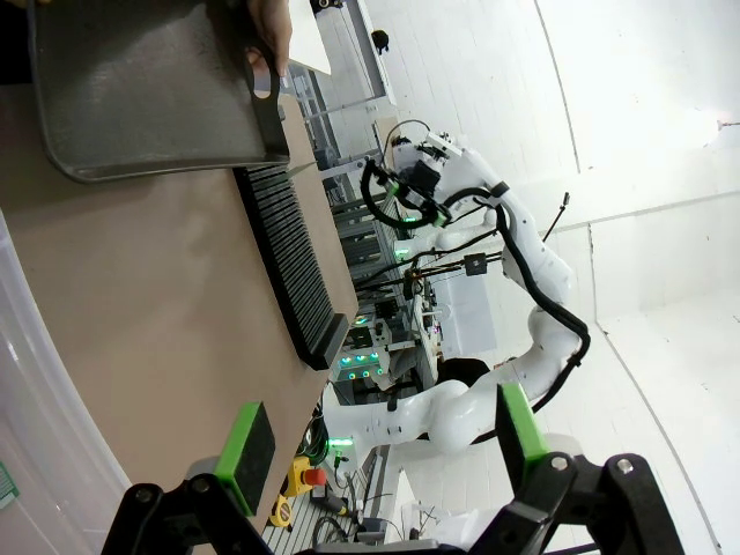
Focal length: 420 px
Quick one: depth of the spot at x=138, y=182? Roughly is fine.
0.41 m
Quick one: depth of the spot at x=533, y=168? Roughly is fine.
4.06 m
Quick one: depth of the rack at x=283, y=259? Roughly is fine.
0.72 m
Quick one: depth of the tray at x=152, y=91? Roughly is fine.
0.35 m
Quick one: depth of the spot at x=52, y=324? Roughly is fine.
0.28 m
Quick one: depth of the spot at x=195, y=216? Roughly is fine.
0.52 m
